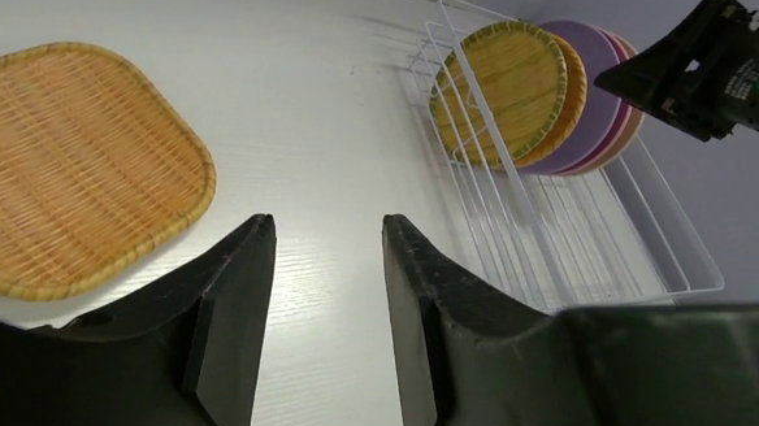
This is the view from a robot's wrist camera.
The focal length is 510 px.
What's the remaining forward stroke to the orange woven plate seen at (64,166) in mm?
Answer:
153
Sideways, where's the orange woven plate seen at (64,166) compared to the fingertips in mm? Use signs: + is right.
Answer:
-201
